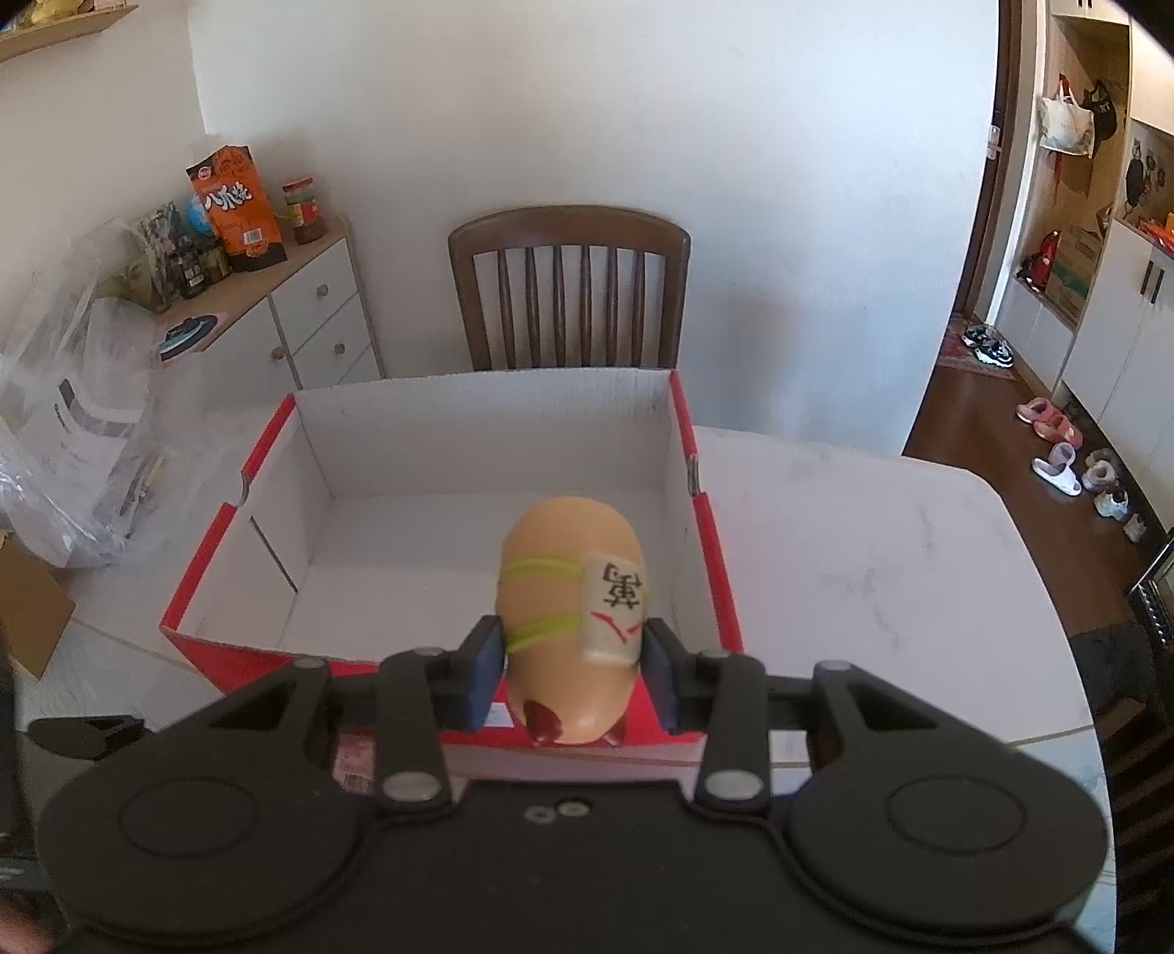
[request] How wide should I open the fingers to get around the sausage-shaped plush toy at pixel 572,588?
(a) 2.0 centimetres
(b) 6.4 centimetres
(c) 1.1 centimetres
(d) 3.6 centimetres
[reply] (d) 3.6 centimetres
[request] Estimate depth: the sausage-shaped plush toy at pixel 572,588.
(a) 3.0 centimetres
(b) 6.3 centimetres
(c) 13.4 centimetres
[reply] (c) 13.4 centimetres
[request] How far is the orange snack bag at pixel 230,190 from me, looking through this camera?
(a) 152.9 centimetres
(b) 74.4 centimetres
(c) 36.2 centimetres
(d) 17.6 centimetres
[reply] (b) 74.4 centimetres
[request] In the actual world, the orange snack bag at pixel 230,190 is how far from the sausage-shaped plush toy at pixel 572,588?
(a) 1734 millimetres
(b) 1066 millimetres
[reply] (b) 1066 millimetres
